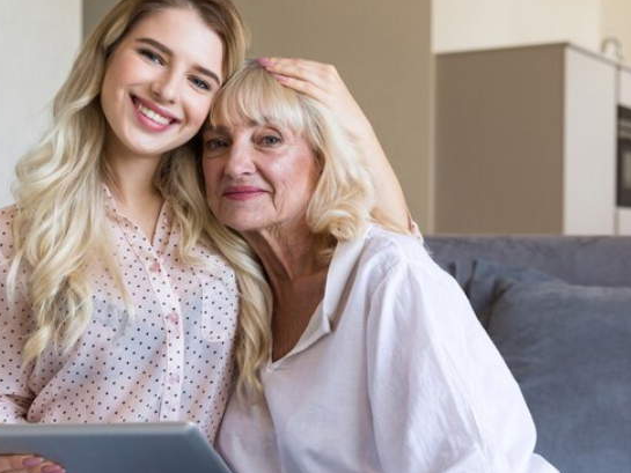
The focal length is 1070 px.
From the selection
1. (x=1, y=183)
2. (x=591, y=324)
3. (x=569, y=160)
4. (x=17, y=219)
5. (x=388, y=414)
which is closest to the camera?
(x=388, y=414)

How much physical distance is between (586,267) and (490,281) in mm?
236

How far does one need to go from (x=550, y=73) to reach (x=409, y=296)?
448 centimetres

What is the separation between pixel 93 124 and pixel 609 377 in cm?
106

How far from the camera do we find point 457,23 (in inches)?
238

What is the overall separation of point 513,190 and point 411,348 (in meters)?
4.53

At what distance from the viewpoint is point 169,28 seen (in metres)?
1.73

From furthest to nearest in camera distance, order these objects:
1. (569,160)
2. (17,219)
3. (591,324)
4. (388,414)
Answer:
(569,160) → (591,324) → (17,219) → (388,414)

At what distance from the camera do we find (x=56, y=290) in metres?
1.58

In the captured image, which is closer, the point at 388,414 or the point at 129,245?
the point at 388,414

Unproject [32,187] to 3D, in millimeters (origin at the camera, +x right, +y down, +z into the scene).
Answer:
(-443, -76, 1698)

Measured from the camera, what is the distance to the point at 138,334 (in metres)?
1.62

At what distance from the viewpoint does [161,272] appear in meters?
1.69

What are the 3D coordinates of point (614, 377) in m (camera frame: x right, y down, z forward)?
(0.57, 0.27, 2.01)

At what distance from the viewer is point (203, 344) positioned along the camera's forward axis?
1.67 m

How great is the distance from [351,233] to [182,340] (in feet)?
1.05

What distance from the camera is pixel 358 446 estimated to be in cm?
151

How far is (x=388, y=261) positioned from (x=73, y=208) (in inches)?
21.2

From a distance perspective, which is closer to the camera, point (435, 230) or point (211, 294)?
point (211, 294)

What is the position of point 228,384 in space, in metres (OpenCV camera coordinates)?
(-0.14, 0.24, 1.71)

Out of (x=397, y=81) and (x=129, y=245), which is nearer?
(x=129, y=245)

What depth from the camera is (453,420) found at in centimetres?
134

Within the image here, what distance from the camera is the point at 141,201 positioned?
1.80 m
